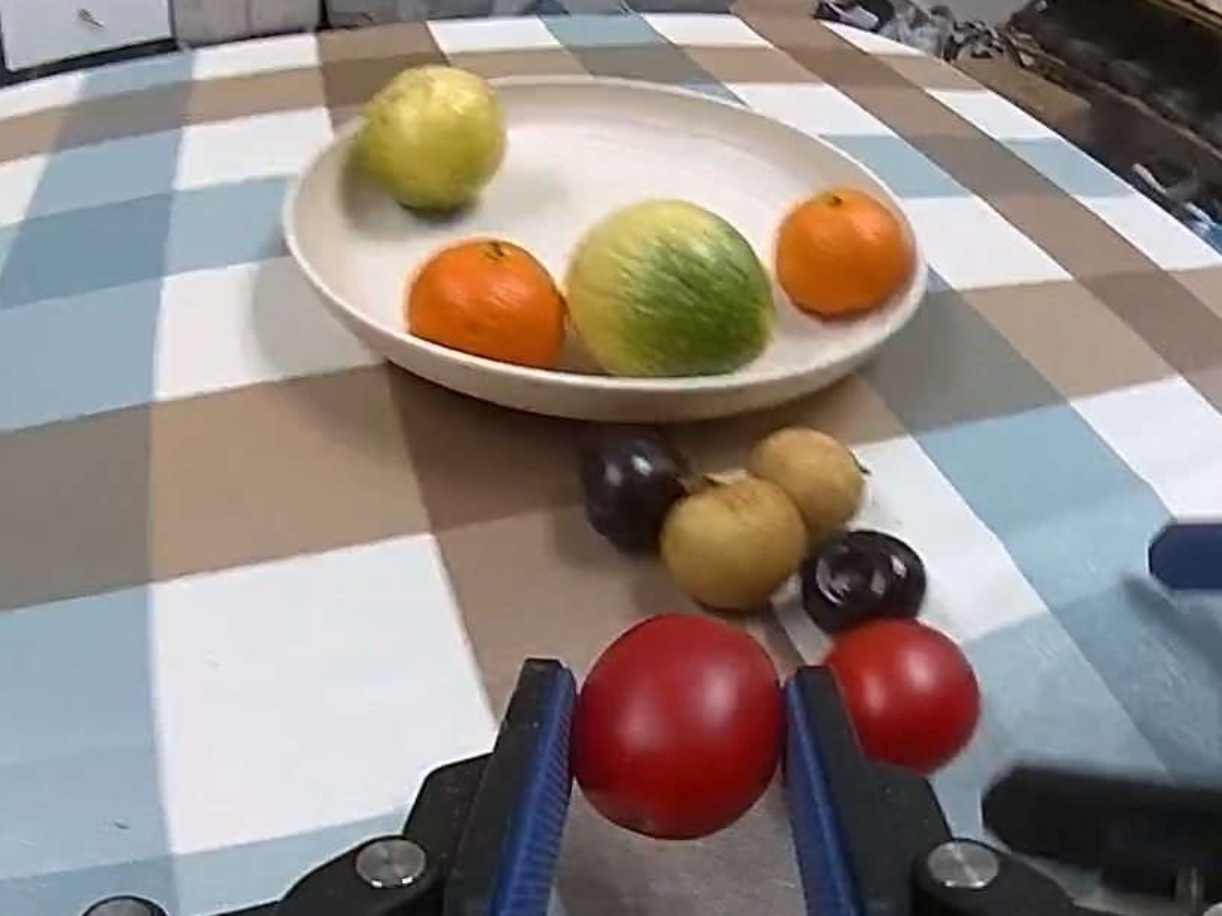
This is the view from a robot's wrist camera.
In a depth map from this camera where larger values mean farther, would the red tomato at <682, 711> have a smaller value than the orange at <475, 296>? yes
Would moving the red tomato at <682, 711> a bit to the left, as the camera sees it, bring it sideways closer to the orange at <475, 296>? yes
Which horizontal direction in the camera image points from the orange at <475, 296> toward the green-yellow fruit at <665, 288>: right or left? right
